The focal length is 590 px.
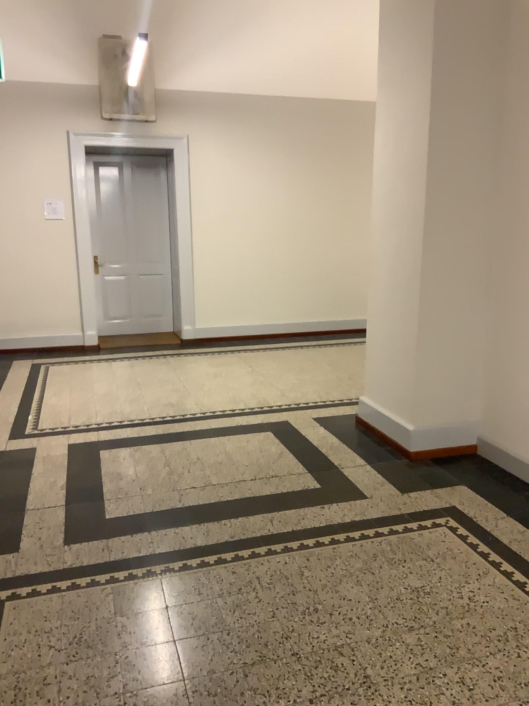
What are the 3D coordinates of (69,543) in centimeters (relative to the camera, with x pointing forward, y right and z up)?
(277, -92, -93)

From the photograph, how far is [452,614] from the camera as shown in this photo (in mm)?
2281

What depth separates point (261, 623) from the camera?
87.9 inches

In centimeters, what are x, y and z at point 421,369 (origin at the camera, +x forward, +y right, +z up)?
(368, 99, -15)

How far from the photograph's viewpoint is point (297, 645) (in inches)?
83.4

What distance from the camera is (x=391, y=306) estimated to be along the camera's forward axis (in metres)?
3.94

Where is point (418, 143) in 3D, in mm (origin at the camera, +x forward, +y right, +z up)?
(3521, 930, 1207)

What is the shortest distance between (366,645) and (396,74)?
311 cm

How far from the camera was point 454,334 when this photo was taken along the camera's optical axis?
3.69 m

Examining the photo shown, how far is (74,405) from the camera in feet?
15.8

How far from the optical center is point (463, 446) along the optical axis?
383 centimetres

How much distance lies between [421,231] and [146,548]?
237 centimetres

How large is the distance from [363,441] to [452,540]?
1.29 meters

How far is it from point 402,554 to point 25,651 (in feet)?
5.27

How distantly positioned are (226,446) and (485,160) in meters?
2.43

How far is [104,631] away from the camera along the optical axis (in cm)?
219

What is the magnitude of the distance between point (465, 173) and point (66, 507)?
2948 millimetres

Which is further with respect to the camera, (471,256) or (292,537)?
(471,256)

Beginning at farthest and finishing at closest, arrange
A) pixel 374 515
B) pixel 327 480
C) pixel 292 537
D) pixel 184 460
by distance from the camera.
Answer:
1. pixel 184 460
2. pixel 327 480
3. pixel 374 515
4. pixel 292 537

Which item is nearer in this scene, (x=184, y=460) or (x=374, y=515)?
(x=374, y=515)

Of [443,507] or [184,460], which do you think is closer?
[443,507]

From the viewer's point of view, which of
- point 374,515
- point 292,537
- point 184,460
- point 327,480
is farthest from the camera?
point 184,460

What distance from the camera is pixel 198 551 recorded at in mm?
2713
